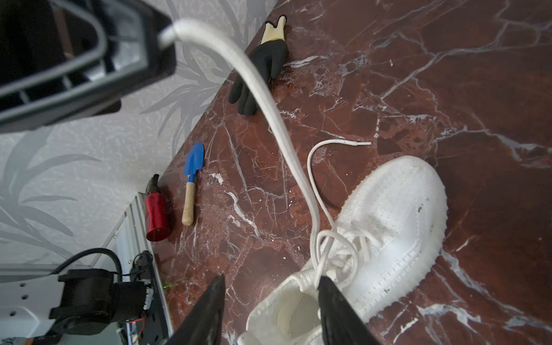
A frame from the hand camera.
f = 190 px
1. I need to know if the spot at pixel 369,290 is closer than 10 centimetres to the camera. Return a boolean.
false
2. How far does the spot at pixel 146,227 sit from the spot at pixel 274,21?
56.9 centimetres
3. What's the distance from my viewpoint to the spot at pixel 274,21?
51.0 centimetres
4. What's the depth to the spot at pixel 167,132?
59.1 centimetres
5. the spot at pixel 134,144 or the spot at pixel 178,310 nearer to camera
the spot at pixel 178,310
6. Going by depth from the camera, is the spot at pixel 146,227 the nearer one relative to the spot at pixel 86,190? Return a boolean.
true
